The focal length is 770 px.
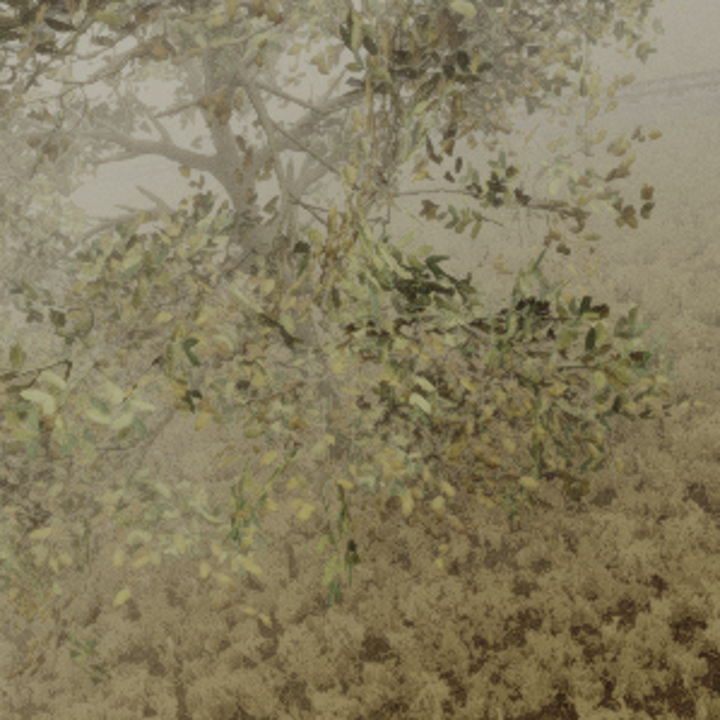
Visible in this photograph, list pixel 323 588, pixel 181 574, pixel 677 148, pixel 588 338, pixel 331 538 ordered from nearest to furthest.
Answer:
pixel 331 538, pixel 588 338, pixel 323 588, pixel 181 574, pixel 677 148

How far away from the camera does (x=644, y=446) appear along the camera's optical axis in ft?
39.2

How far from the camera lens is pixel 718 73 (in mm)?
26508

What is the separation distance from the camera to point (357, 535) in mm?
11129

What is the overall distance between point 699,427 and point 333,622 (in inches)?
229

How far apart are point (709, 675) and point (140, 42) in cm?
849

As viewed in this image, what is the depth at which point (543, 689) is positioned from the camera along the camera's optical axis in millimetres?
8779

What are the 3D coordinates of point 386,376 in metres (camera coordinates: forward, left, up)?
(5.86, -0.18, -0.10)

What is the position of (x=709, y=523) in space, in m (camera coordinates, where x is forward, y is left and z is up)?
(10.42, -4.42, -2.04)

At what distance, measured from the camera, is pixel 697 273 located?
15725mm

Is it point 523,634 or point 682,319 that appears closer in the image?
point 523,634

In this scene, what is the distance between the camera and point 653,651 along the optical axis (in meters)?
8.87

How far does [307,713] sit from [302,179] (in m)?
7.29

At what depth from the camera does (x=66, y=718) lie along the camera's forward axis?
370 inches

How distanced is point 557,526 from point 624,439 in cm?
230

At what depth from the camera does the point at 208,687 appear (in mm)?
9224

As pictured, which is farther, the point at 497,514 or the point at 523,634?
the point at 497,514

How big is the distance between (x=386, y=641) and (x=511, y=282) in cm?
869

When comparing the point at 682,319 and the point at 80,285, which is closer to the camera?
the point at 80,285

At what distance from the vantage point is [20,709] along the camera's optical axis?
10321mm

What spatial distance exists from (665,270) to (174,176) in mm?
23819

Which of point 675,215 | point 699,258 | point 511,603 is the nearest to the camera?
point 511,603

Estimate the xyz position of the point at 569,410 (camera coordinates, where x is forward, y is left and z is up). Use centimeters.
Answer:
(870, -226, -51)
